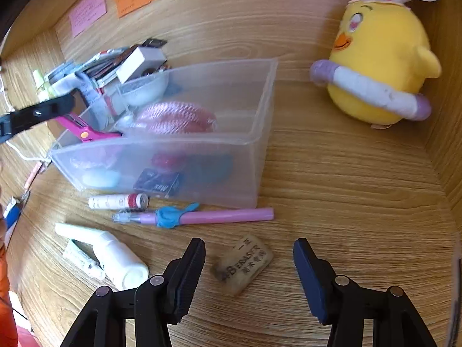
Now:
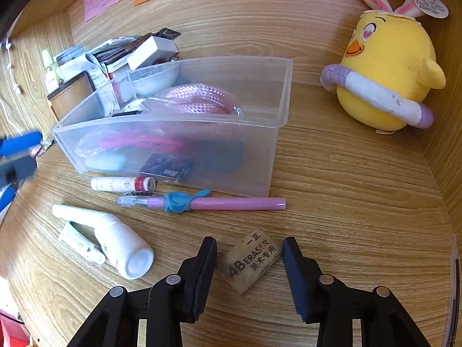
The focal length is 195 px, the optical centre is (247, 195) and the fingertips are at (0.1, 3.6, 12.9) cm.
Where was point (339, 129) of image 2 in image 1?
[332, 127]
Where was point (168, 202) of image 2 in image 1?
[159, 218]
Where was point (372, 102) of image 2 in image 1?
[363, 98]
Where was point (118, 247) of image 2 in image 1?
[115, 264]
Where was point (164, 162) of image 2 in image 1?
[155, 177]
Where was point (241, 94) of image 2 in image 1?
[229, 98]
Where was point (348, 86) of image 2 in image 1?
[336, 83]
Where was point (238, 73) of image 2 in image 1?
[227, 77]
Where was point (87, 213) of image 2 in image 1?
[87, 231]
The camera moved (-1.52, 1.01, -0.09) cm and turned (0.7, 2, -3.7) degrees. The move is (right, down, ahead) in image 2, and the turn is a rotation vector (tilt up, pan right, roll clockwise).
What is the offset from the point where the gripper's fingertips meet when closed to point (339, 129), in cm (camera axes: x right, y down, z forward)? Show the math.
In image 1: (332, 127)
Lens distortion: too large to triangulate
Estimated depth ≈ 21.6 cm
Right of the camera ≈ 11.5 cm
Down from the camera ≈ -8.2 cm
From the fingertips = (right, down, depth) - fingertips = (11.5, -8.2, 21.6) - (0.1, 3.6, 12.9) = (11.4, -11.8, 8.7) cm
Between the fingers? no
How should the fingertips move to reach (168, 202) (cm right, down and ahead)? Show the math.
In image 1: (159, 218)
Lens distortion: too large to triangulate
Estimated depth ≈ 14.5 cm
Right of the camera ≈ -6.3 cm
Down from the camera ≈ 0.5 cm
From the fingertips = (right, down, depth) - fingertips = (-6.3, 0.5, 14.5) - (0.1, 3.6, 12.9) = (-6.4, -3.1, 1.6) cm
Between the fingers? no
